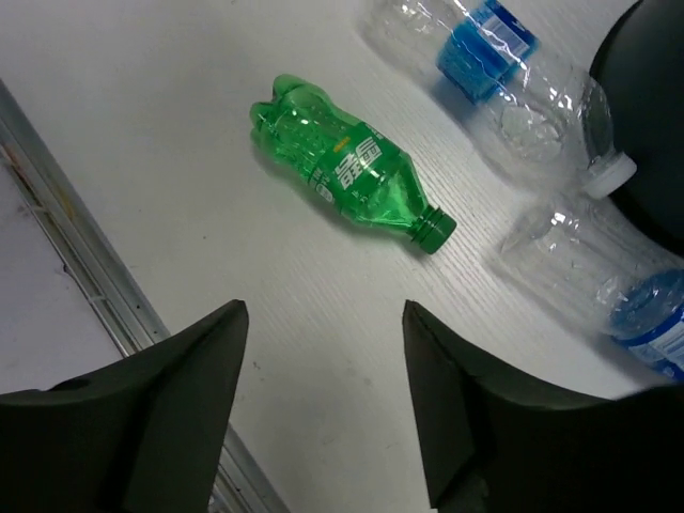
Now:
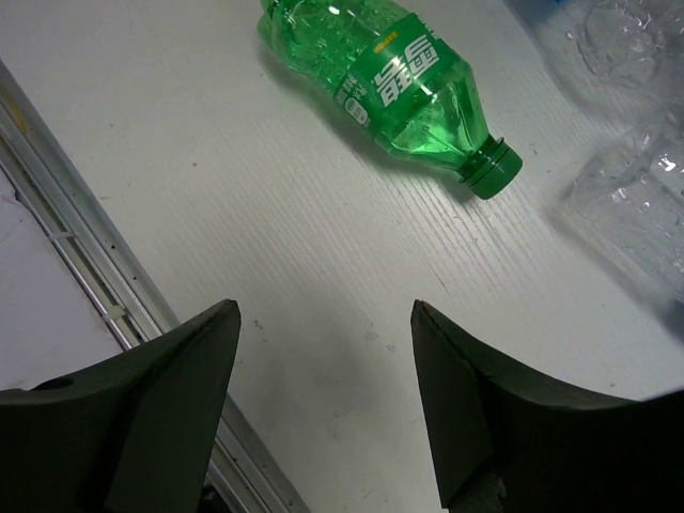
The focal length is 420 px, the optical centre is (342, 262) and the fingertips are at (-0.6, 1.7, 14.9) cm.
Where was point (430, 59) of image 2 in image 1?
[375, 154]
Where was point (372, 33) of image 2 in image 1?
[332, 138]
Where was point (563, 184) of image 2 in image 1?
[499, 238]
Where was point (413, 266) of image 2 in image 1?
[381, 311]
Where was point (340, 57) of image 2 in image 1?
[311, 154]
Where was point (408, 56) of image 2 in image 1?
[358, 152]
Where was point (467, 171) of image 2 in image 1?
[413, 233]
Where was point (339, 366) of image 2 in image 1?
[324, 399]
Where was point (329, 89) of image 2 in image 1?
[305, 177]
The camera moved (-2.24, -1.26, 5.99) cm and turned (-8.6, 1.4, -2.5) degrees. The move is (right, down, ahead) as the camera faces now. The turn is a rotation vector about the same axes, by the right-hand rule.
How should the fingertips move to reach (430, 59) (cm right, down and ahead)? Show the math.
In image 1: (375, 154)
Lens distortion: small
Without the rotation = (375, 154) rotated by (8.6, -1.4, 2.5) degrees = (372, 85)
Parallax in x = 372 - 430 = -58 px
Pixels from centre = 372 - 342 = 30 px
Depth = (focal length × move right - pixels from centre × move ahead) / parallax = (420 × (-2.24) - 30 × 5.99) / (-58) = (-940.8 - 179.7) / (-58) = -1120.5 / (-58) = 19.3 cm
Right of the camera = (x - centre x) × depth / focal length = (430 - 342) × 19.3 / 420 = 4.0 cm
Down from the camera = (y - centre y) × depth / focal length = (59 - 262) × 19.3 / 420 = -9.3 cm
From the fingertips = (right, down, depth) - fingertips = (4.0, -9.3, 19.3) - (-0.6, 1.7, 14.9) = (4.6, -11.0, 4.4) cm
Would closing now pinch that exact spot? no
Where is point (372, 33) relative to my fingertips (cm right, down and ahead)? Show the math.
In image 1: (332, 138)
Lens distortion: small
Without the rotation = (332, 138) rotated by (8.6, -1.4, 2.5) degrees = (328, 65)
Parallax in x = 328 - 372 = -44 px
Pixels from centre = 328 - 342 = -14 px
Depth = (focal length × move right - pixels from centre × move ahead) / parallax = (420 × (-2.24) - (-14) × 5.99) / (-44) = (-940.8 - (-83.86)) / (-44) = -856.94 / (-44) = 19.5 cm
Right of the camera ≈ 1.4 cm
Down from the camera ≈ -10.8 cm
From the fingertips = (right, down, depth) - fingertips = (1.4, -10.8, 19.5) - (-0.6, 1.7, 14.9) = (2.0, -12.5, 4.6) cm
Would closing now pinch that exact spot? no
